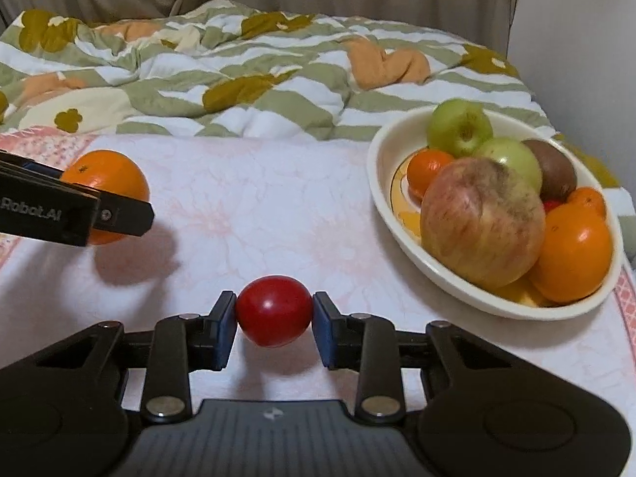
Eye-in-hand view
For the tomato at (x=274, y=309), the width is 3 cm.
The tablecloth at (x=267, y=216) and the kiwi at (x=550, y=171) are 21 cm apart.
